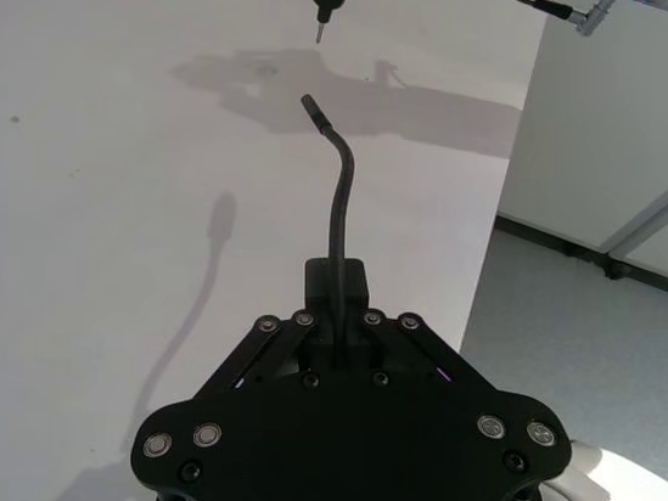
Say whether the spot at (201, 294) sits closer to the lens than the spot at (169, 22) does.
yes
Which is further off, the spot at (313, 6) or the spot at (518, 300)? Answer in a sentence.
In terms of distance to the camera, between the spot at (313, 6) and the spot at (518, 300) the larger belongs to the spot at (518, 300).
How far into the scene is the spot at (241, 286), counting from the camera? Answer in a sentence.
In this image, the depth of the spot at (241, 286) is roughly 28.1 centimetres.
